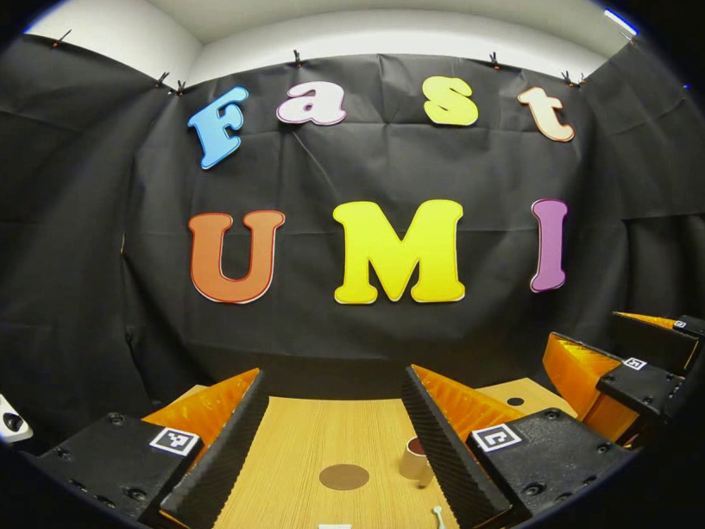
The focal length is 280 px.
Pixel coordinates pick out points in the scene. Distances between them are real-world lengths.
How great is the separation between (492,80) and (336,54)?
0.666 m

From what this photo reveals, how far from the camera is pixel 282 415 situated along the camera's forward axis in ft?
1.932

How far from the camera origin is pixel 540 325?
2.328 feet

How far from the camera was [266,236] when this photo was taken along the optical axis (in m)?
0.738

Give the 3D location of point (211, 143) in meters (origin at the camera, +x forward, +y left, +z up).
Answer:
(0.774, 0.479, 0.471)

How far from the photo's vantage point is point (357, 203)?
29.08 inches

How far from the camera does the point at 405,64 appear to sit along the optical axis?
0.793 m

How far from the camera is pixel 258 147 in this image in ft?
2.496

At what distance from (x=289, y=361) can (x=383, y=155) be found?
2.387ft

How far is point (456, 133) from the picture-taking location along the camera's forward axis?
77.2 centimetres

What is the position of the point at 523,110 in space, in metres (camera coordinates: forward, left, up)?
(0.767, -0.682, 0.681)

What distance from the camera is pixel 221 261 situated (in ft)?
2.419

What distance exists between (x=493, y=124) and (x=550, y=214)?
41.6 cm

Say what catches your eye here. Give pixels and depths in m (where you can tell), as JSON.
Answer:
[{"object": "white toothbrush", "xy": [441, 526]}, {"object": "beige cup", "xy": [412, 458], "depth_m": 0.356}, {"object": "round brown coaster", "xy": [343, 476]}, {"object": "wooden desktop", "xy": [306, 447], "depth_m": 0.461}]

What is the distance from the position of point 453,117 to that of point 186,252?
102.5 centimetres
